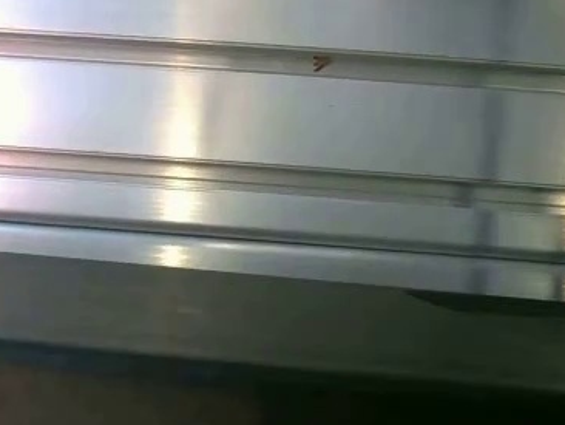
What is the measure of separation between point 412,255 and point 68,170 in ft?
0.41

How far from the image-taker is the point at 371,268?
212mm

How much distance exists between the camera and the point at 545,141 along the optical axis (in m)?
0.21

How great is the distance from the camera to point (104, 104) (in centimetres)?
22.4

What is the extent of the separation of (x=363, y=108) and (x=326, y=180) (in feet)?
0.09

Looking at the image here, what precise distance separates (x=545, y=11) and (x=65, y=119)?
0.560 ft

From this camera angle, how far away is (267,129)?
21.8 centimetres

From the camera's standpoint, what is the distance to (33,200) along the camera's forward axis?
0.23 meters

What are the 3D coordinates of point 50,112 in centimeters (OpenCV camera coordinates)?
(-8.2, -3.5, 22.5)

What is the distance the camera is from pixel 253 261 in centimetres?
21.6

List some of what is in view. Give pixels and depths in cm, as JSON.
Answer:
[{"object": "slatted table", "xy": [328, 107], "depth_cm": 21.6}]

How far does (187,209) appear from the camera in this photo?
0.721ft

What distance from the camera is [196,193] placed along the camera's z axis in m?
0.22

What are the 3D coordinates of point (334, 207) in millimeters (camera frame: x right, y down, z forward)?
(18, -1, 215)

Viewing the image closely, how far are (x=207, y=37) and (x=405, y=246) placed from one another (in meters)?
0.10
